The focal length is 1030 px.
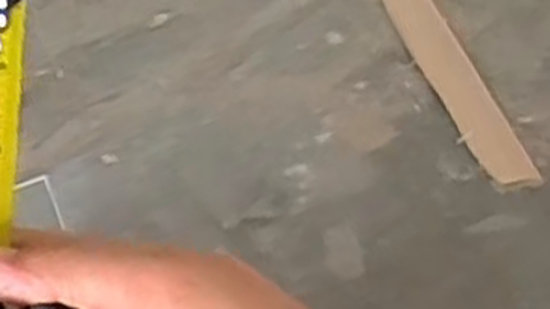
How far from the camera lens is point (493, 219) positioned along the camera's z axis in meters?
0.822

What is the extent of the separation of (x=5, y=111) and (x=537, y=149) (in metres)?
0.629

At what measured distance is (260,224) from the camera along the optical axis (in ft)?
2.665

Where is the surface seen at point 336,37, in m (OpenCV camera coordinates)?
(0.056, -0.106, 0.935)

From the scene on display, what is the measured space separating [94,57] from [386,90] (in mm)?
265

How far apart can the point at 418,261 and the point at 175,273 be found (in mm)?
528

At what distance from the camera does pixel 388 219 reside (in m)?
0.817

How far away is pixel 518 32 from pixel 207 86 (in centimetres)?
29.7

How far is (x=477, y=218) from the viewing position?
82.4cm

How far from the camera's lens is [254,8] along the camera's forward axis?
974 mm

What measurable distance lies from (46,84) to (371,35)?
0.295 m

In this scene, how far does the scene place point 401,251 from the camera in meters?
0.800

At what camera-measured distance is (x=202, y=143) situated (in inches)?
34.32

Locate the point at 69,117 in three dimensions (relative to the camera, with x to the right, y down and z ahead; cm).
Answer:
(-17.4, -3.2, 89.8)

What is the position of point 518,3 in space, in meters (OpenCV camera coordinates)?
(0.235, -0.145, 0.979)

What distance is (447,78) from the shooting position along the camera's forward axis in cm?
92.5

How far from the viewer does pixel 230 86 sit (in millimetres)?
914

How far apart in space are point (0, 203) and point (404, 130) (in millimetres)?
599
